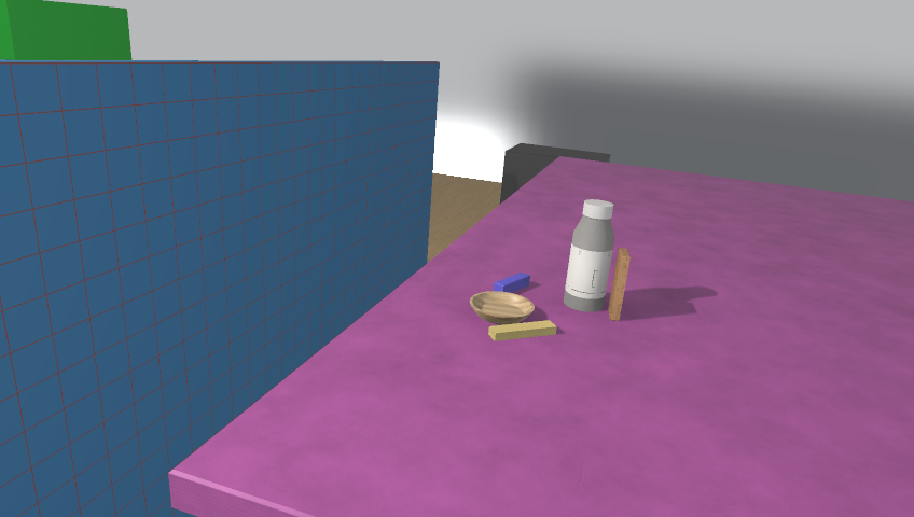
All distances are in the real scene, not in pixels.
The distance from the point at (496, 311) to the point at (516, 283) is 7.2 cm.
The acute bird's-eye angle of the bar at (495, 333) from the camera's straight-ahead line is 67 degrees.
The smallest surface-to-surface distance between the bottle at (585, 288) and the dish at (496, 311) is 4.9 cm.
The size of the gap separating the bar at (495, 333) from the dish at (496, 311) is 0.6 cm.
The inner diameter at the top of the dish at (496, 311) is 6.1 cm.
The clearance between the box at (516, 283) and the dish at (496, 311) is 1.4 cm.
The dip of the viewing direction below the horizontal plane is 19 degrees.
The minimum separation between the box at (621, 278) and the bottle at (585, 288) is 0.6 cm.
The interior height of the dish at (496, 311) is 0.9 cm.
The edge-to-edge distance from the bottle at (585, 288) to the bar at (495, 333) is 6.2 cm.
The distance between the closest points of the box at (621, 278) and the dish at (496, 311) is 8.1 cm.
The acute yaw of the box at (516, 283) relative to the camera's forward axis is 39 degrees.
